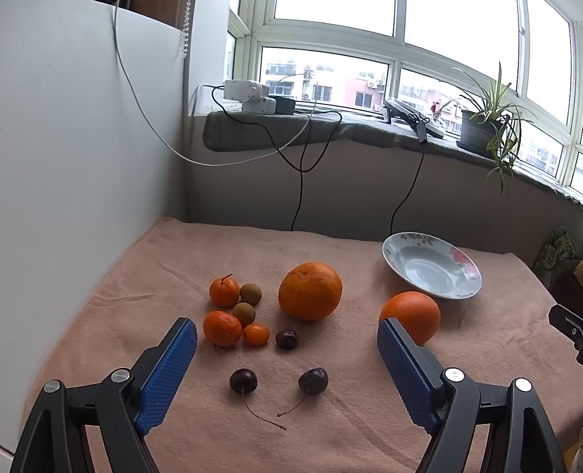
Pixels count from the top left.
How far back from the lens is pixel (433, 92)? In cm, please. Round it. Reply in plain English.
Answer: The estimated depth of pixel (433, 92) from the camera is 111 cm.
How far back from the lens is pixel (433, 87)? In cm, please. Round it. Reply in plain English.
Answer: The estimated depth of pixel (433, 87) from the camera is 110 cm.
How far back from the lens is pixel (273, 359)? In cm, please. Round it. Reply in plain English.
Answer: The estimated depth of pixel (273, 359) from the camera is 25 cm.
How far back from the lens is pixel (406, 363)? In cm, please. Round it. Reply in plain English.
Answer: The estimated depth of pixel (406, 363) from the camera is 8 cm.
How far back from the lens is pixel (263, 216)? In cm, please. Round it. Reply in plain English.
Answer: The estimated depth of pixel (263, 216) from the camera is 61 cm.
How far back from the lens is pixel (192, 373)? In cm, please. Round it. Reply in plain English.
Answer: The estimated depth of pixel (192, 373) from the camera is 22 cm.
